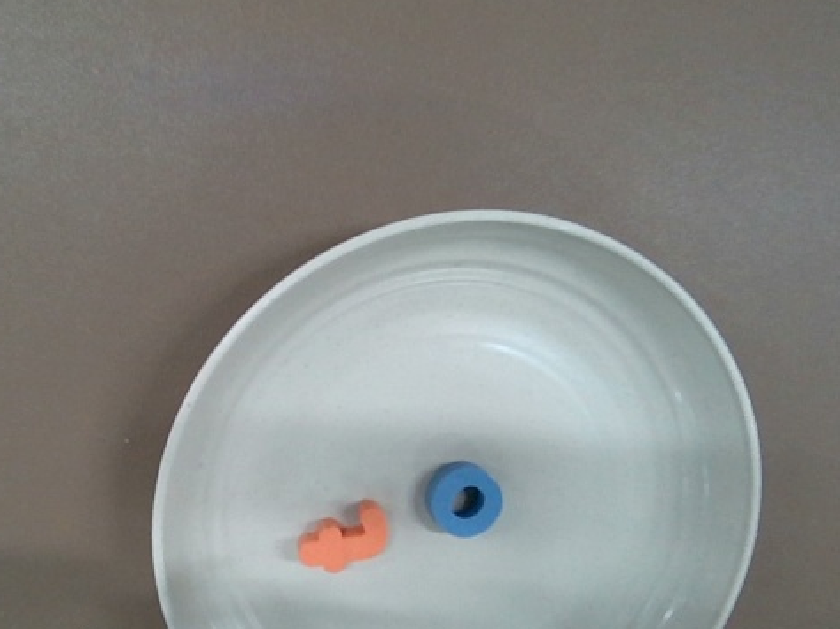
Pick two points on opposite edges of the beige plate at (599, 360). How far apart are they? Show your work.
Physical size ≈ 19.5 cm
Edges: (155, 571), (755, 431)
Apparent size = √((755 - 155)² + (571 - 431)²) = 616 px
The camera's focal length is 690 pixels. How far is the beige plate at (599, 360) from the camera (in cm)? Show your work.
Depth = focal length × physical size / apparent size = 690 × 19.5 / 616 = 21.8 cm
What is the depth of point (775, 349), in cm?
24.2
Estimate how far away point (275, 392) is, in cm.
21.8
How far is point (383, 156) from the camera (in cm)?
21.6
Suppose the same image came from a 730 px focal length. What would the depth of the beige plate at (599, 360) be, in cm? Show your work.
Depth = focal length × physical size / apparent size = 730 × 19.5 / 616 = 23.1 cm
